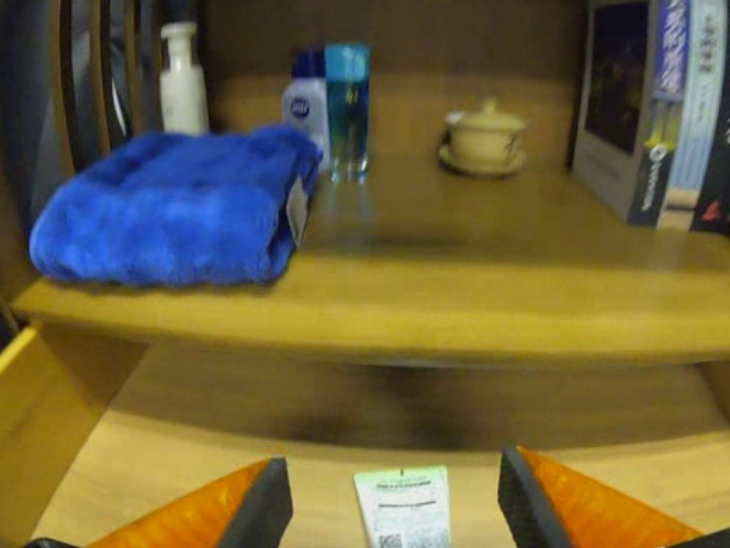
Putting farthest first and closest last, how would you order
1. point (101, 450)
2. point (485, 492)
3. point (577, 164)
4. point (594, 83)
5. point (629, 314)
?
1. point (577, 164)
2. point (594, 83)
3. point (101, 450)
4. point (485, 492)
5. point (629, 314)

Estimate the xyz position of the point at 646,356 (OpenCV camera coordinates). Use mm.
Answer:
(145, 49, 202)

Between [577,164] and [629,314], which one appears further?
[577,164]

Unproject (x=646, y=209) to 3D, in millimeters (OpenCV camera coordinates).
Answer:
(236, -64, 332)

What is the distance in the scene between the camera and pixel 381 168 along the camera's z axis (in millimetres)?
481

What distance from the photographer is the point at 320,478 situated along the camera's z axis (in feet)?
0.88

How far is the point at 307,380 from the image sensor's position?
352 mm

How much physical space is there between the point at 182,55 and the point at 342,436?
0.41m

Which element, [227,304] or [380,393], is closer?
[227,304]

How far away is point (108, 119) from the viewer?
327 mm

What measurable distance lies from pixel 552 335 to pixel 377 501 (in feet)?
0.51

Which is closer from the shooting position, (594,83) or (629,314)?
(629,314)

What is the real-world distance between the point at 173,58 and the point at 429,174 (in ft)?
0.98

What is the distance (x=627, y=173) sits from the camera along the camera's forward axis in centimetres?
34.0

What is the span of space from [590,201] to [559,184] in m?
0.06

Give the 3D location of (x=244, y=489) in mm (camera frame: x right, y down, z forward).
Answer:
(-36, 72, 118)

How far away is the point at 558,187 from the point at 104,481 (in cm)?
50.1

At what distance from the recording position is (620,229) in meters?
0.34

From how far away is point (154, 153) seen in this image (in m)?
0.33

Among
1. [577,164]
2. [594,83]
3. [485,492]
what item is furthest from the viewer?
[577,164]

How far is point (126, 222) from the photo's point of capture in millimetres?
247

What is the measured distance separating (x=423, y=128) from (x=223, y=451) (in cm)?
43.7

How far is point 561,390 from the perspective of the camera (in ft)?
1.08
